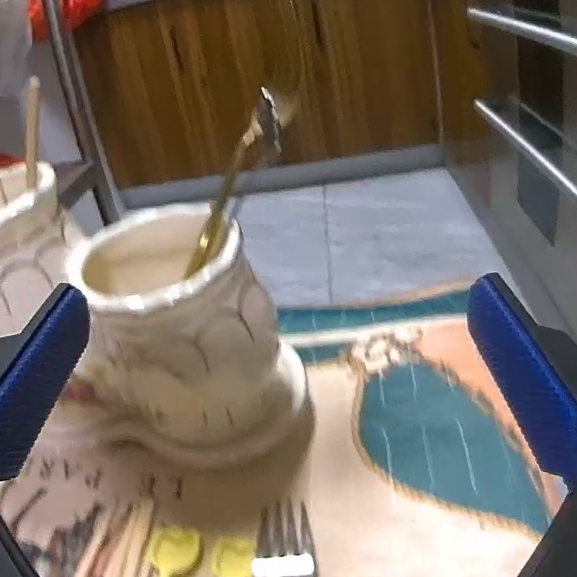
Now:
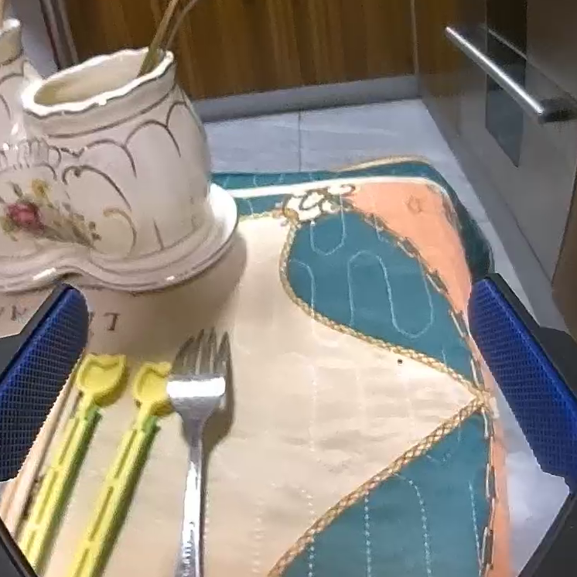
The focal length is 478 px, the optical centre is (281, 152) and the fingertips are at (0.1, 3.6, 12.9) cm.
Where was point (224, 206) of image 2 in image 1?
[292, 369]
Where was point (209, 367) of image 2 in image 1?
[292, 543]
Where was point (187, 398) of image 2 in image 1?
out of view
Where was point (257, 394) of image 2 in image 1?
[340, 565]
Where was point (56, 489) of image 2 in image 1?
out of view
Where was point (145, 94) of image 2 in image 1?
[216, 283]
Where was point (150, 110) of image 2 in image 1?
[220, 297]
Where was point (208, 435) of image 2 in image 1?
out of view
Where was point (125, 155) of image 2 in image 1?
[195, 348]
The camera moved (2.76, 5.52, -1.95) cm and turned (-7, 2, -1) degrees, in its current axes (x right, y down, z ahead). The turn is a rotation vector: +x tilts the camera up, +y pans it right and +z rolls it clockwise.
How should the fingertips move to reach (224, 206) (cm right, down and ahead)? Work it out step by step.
In image 1: (292, 369)
Lens distortion: too large to triangulate
Estimated depth ≈ 27.9 cm
Right of the camera = (x − centre x) × depth ÷ focal length = (224 − 281) × 27.9 ÷ 478 = -3.3 cm
Down from the camera = (y − centre y) × depth ÷ focal length = (206 − 152) × 27.9 ÷ 478 = 3.2 cm
Offset = (right, down, depth) − fingertips = (-3.3, 3.2, 27.9) − (0.1, 3.6, 12.9) = (-3.4, -0.4, 15.0) cm
Between the fingers? no
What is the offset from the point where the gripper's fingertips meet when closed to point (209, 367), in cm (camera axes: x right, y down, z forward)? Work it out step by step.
In image 1: (292, 543)
Lens distortion: too large to triangulate
Estimated depth ≈ 18.7 cm
Right of the camera ≈ -3.1 cm
Down from the camera ≈ 9.1 cm
Offset = (right, down, depth) − fingertips = (-3.1, 9.1, 18.7) − (0.1, 3.6, 12.9) = (-3.2, 5.5, 5.8) cm
Between the fingers? no
